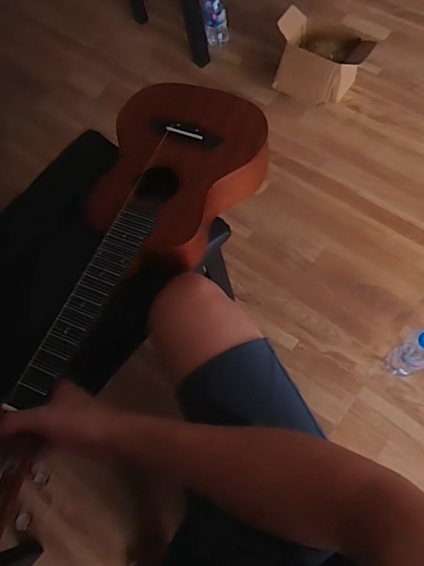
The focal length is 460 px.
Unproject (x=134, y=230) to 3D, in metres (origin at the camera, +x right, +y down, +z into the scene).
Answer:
(-0.094, -0.064, 0.561)

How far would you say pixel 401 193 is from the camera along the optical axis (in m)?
1.171

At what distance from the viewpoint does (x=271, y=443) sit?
399 mm

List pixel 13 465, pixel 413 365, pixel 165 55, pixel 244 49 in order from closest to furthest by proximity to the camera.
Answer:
pixel 13 465
pixel 413 365
pixel 244 49
pixel 165 55

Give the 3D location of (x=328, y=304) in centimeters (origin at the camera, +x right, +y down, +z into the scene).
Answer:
(28.1, 5.1, 110.7)

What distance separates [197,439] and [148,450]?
0.062m

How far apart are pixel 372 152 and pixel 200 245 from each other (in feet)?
2.748

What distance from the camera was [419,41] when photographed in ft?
4.621

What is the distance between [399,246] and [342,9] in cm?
92.6

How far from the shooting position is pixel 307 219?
1194 mm

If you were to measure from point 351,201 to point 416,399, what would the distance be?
0.510 m

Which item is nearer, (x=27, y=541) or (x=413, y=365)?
(x=413, y=365)

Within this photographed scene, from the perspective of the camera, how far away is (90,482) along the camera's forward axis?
1.061 meters

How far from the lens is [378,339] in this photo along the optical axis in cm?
104.6

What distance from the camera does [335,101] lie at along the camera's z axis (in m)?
1.337

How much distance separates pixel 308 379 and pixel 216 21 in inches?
44.20

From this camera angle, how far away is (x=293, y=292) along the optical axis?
1.134 metres

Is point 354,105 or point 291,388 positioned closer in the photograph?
point 291,388

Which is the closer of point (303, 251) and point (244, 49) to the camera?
point (303, 251)

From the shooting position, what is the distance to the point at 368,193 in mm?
1185

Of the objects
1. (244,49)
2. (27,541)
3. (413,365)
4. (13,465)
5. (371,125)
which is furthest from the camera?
(244,49)

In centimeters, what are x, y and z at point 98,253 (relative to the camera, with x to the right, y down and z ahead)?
(-13.2, -3.5, 54.2)

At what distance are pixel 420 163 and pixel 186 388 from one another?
1.010 metres
